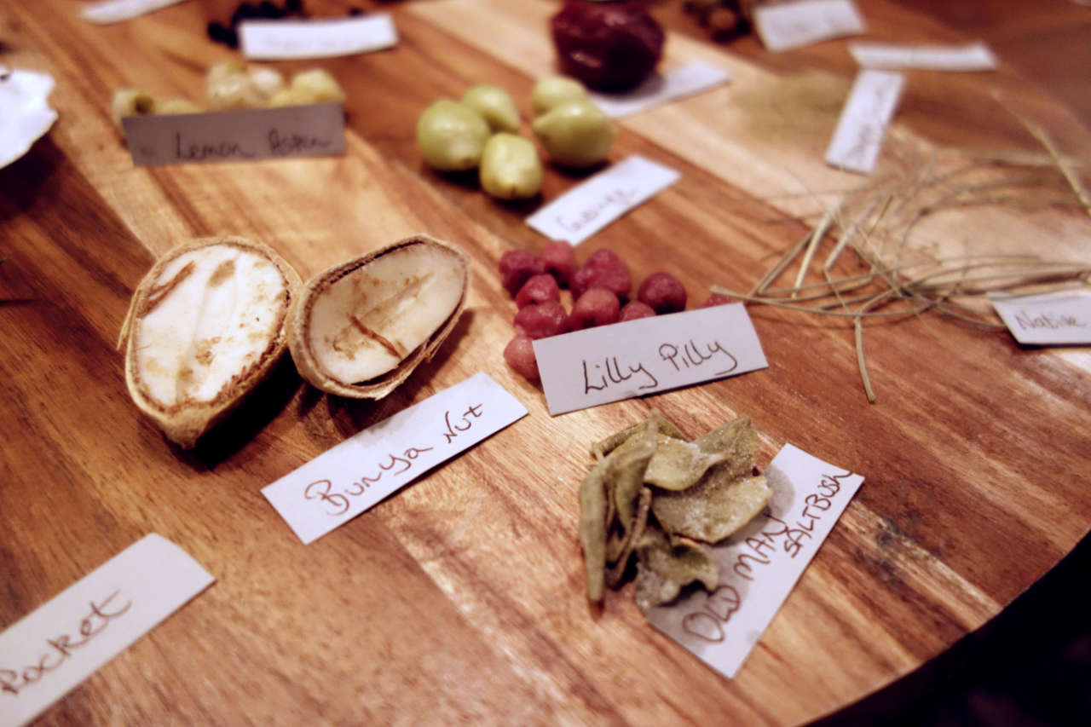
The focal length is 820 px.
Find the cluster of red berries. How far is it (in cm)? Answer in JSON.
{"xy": [587, 297], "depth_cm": 17.8}
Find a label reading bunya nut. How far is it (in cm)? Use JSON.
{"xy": [390, 457], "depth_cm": 15.6}
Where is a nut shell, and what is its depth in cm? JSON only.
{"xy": [205, 331], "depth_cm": 15.8}
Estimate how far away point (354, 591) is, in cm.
14.0
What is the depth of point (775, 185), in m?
0.232
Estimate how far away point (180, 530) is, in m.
0.144
